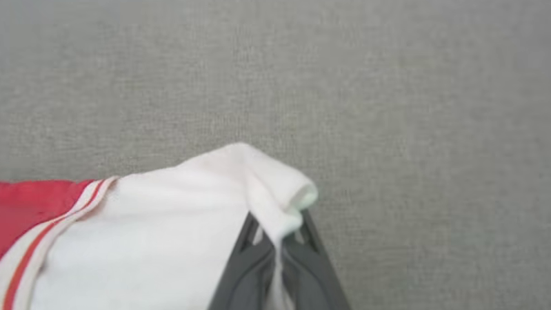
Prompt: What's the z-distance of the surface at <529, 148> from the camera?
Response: It's 229 mm away.

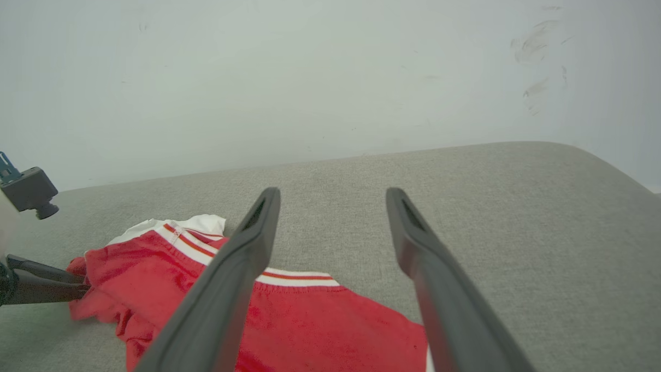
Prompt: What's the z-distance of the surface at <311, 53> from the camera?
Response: It's 512 mm away.

